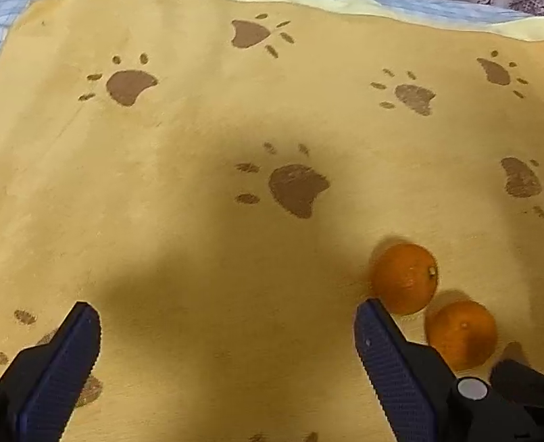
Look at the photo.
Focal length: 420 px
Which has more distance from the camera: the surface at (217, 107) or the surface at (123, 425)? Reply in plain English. Ranking the surface at (123, 425) and the surface at (217, 107) by depth, the farther comes out as the surface at (217, 107).
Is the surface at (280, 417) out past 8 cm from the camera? Yep.
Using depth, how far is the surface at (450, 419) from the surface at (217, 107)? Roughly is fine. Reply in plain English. Taking depth into account, the surface at (450, 419) and the surface at (217, 107) are 26 cm apart.
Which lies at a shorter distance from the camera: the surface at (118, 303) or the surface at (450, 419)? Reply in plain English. The nearer to the camera, of the surface at (118, 303) and the surface at (450, 419), is the surface at (450, 419).
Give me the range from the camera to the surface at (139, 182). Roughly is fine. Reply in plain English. The distance between the lens and the surface at (139, 182) is 24 cm.
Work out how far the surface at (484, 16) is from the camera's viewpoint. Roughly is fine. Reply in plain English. The surface at (484, 16) is at a depth of 47 cm.
